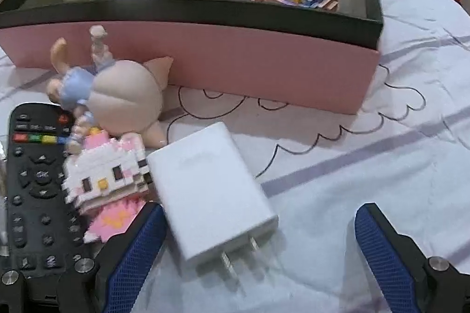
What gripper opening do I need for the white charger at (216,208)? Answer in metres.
0.038 m, roughly.

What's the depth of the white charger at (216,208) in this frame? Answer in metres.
Looks like 0.104 m.

